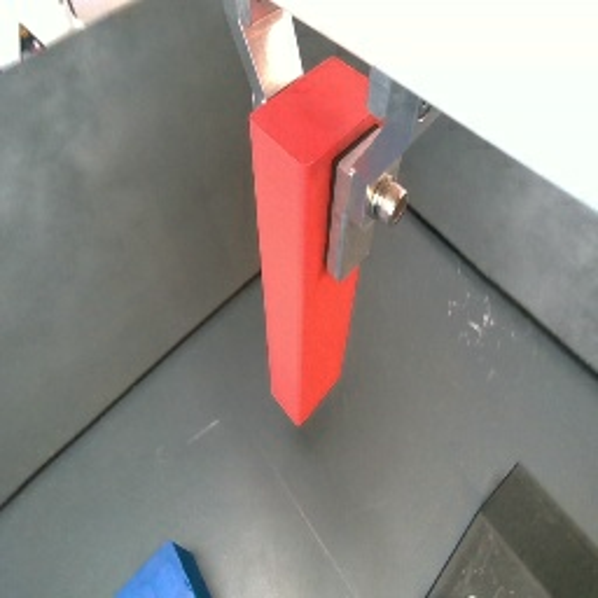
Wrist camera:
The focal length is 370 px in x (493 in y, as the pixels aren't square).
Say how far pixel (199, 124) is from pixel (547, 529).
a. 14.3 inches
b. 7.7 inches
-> a
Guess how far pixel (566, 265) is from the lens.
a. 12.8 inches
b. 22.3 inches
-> a
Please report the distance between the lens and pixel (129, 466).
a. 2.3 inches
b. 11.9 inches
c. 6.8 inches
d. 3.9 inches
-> b
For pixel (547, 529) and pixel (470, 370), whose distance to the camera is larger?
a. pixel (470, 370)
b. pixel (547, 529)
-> a
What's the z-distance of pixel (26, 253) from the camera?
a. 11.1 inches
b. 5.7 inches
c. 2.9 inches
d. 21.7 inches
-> a
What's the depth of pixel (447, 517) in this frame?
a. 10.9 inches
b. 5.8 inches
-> a
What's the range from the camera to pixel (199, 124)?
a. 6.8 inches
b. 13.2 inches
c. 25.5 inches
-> b
